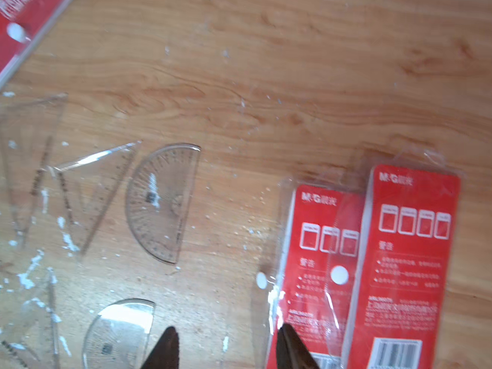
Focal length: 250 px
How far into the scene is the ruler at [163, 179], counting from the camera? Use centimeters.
22.4 centimeters.

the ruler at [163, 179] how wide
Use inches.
2.2 inches.

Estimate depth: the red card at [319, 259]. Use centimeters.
20.2 centimeters.

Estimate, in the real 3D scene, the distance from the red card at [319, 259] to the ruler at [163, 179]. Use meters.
0.145 meters.

